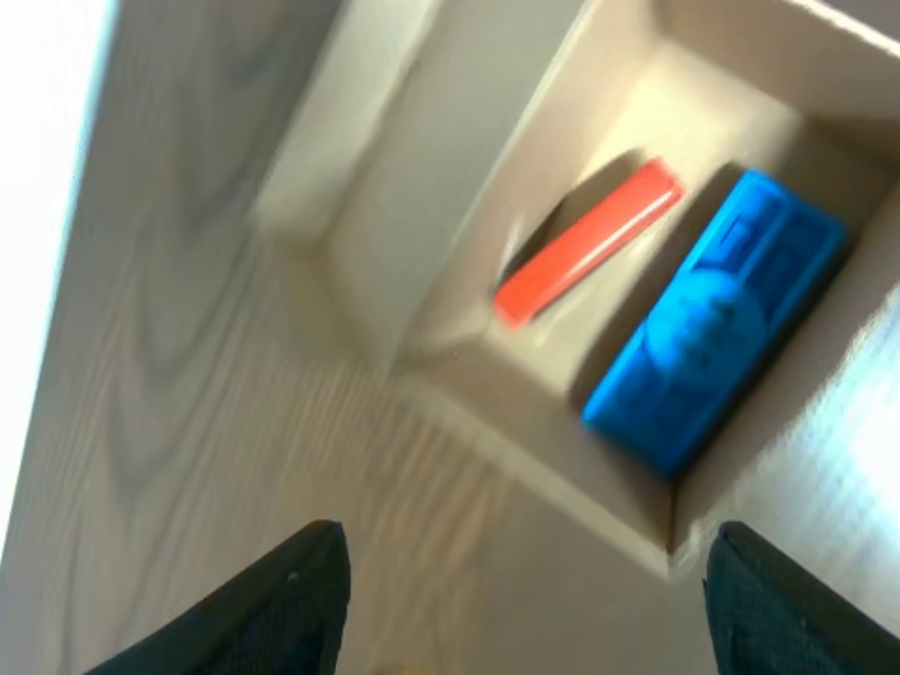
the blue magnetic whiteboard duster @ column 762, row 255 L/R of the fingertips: right
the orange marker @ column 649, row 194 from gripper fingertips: 22 centimetres
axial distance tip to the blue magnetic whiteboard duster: 19 centimetres
